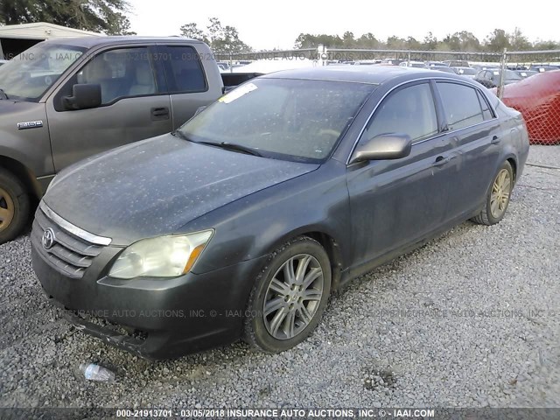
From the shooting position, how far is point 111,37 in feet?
17.8

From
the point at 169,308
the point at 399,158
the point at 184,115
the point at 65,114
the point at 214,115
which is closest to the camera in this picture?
the point at 169,308

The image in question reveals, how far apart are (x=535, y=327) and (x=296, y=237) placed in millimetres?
1798

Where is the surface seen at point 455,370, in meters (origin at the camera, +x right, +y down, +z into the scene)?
(1.02, 0.93, 2.80)

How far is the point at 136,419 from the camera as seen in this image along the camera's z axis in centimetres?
238

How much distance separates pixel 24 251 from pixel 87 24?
26.7 m

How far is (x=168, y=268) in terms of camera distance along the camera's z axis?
2408mm

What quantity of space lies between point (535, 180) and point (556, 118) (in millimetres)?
3209

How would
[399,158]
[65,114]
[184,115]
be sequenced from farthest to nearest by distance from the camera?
[184,115]
[65,114]
[399,158]

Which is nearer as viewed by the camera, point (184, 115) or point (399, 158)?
point (399, 158)

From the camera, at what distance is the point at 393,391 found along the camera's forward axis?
2.62 m

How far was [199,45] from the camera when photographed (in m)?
5.88

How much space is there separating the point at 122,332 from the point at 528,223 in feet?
14.5

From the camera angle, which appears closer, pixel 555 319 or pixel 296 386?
pixel 296 386

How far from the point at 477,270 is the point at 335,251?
1.67 metres

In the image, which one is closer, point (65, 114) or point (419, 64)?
point (65, 114)

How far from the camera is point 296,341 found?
2.98 m

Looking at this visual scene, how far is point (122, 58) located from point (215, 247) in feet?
11.7

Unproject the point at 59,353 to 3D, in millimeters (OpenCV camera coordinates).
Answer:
(-1306, 855, 2867)

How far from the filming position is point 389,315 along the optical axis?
337cm

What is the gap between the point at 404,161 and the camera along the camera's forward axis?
3514mm

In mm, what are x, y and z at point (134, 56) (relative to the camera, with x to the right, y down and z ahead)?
(-1591, -1677, 5273)

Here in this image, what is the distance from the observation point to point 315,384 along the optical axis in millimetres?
2666
